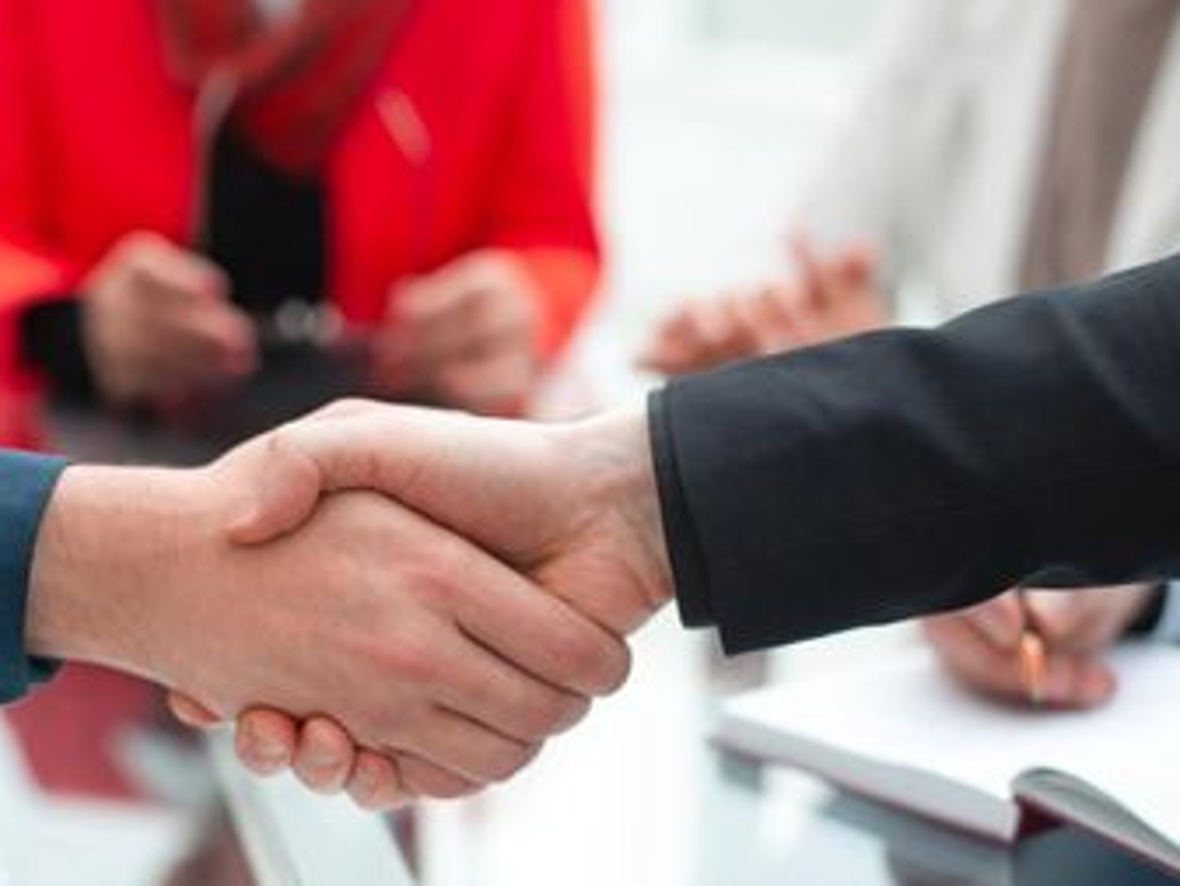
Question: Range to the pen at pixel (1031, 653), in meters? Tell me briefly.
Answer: The range from the camera to the pen at pixel (1031, 653) is 1.432 m.

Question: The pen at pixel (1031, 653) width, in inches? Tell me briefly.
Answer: From the image, the width of the pen at pixel (1031, 653) is estimated at 0.4 in.

